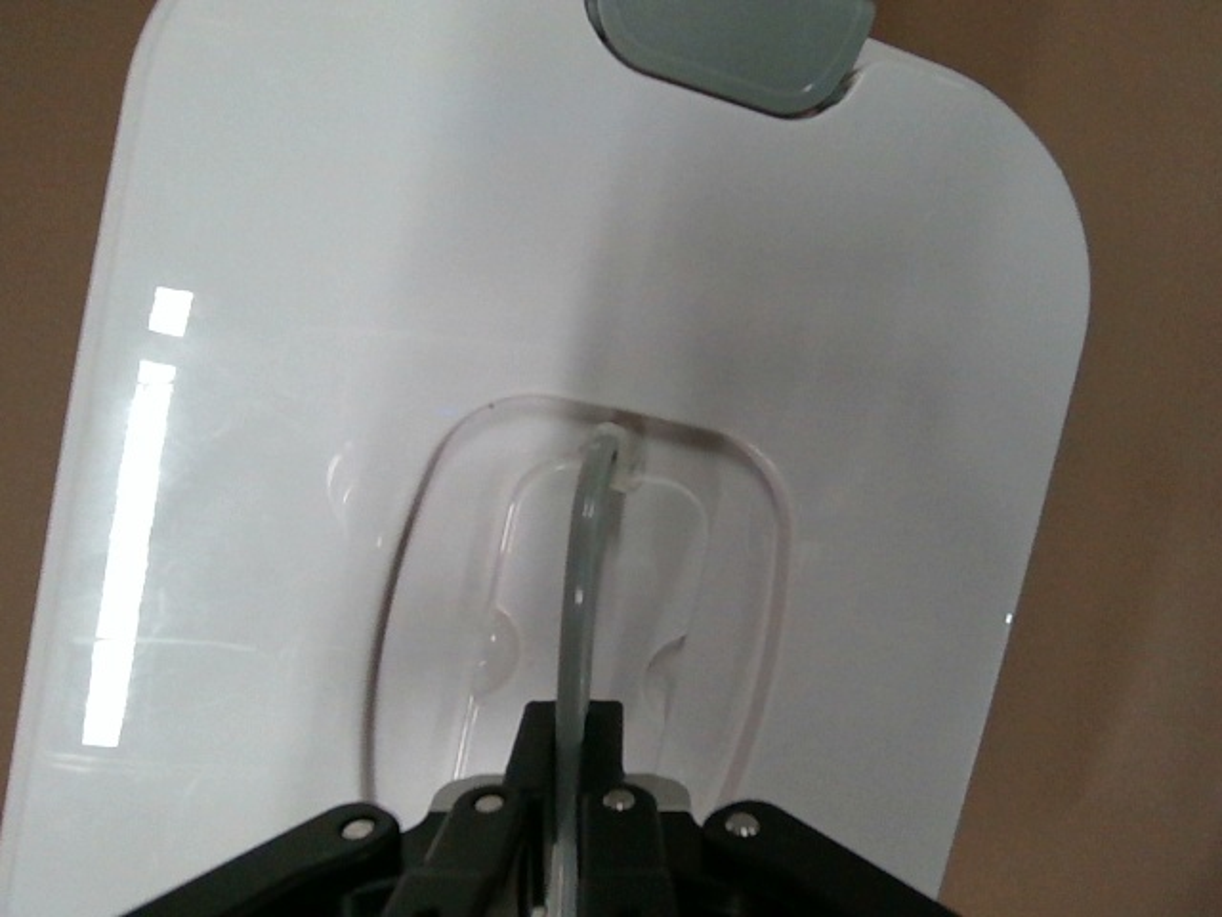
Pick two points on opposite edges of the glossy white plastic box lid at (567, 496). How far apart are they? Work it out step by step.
Actual size ≈ 23.9 cm
Endpoints: (67, 429), (1026, 559)
Size in pixels = sqrt((1026 - 67)^2 + (559 - 429)^2) = 968 px
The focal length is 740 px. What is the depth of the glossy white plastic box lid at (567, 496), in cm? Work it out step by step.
Depth = focal length * actual size / size in pixels = 740 * 23.9 / 968 = 18.3 cm
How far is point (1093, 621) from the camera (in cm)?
37.3
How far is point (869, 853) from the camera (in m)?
0.209
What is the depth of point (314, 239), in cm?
16.4
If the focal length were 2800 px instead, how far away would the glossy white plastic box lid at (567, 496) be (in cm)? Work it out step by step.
Depth = focal length * actual size / size in pixels = 2800 * 23.9 / 968 = 69.1 cm
